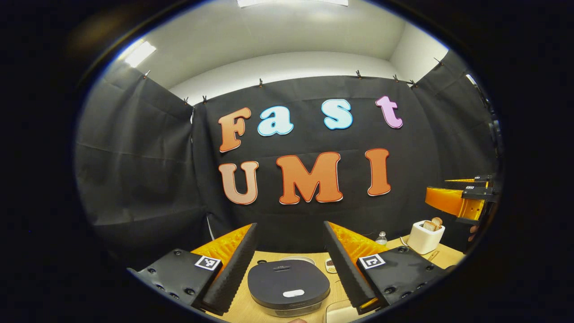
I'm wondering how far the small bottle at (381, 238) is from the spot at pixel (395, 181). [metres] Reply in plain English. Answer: In the real scene, the spot at pixel (395, 181) and the small bottle at (381, 238) are separated by 0.398 meters, point to point.
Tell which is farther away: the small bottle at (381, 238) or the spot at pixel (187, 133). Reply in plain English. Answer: Of the small bottle at (381, 238) and the spot at pixel (187, 133), the more distant from the viewpoint is the spot at pixel (187, 133).
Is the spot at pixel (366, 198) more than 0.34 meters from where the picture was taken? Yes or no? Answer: yes
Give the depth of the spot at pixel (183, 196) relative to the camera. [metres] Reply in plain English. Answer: Seen from the camera, the spot at pixel (183, 196) lies at a depth of 0.803 meters.
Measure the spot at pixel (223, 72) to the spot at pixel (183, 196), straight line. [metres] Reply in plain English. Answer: The real-world distance between the spot at pixel (223, 72) and the spot at pixel (183, 196) is approximately 1.502 meters.
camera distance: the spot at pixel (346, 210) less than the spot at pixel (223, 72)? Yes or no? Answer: yes
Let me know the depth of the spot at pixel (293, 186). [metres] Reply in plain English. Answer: The z-distance from the camera to the spot at pixel (293, 186) is 0.802 meters.
